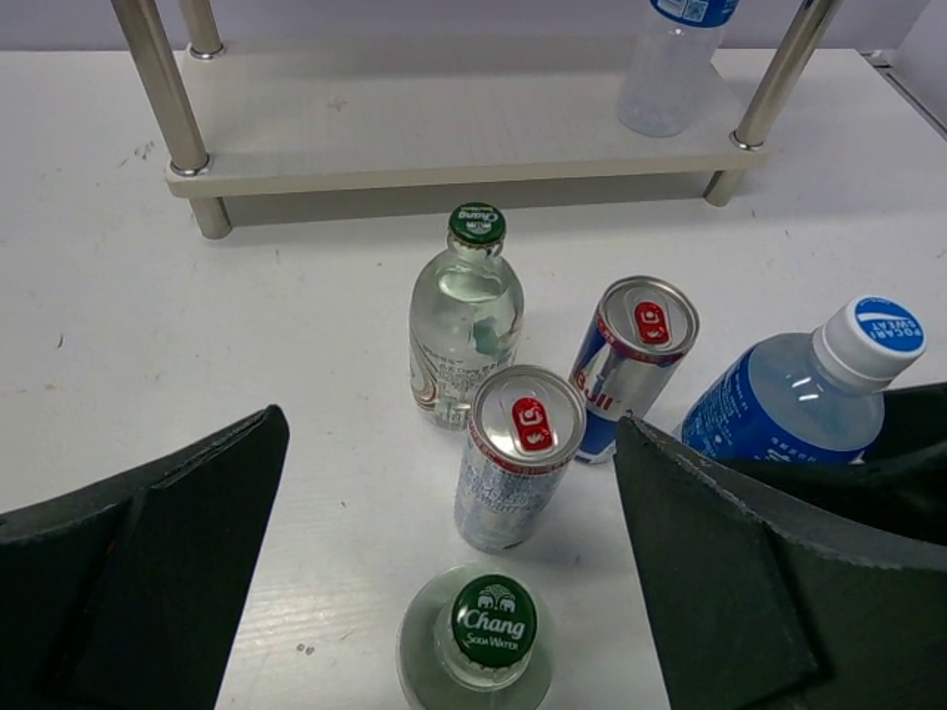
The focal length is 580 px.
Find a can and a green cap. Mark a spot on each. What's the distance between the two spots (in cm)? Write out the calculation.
Can: at (527, 413), depth ≈ 25.8 cm
Green cap: at (494, 613), depth ≈ 17.7 cm
Gap in the image plane ≈ 5.6 cm
Depth gap = 25.8 − 17.7 = 8.1 cm
Total distance = √(gap in the image plane² + depth gap²) = √(5.6² + 8.1²) = 9.8 cm
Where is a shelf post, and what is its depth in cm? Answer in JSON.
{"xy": [790, 52], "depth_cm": 43.6}
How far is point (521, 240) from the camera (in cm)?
50.5
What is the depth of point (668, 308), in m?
0.300
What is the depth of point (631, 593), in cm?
34.6
